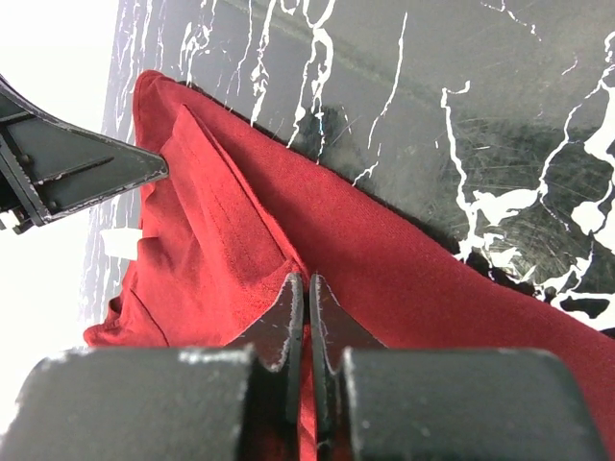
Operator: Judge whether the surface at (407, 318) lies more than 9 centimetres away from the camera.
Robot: yep
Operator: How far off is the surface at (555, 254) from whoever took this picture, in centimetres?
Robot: 10.9
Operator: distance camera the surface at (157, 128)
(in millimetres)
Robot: 290
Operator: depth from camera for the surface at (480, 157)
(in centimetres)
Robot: 12.6
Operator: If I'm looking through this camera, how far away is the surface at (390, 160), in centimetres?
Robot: 15.2
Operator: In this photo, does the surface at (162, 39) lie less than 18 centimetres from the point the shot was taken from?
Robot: nope
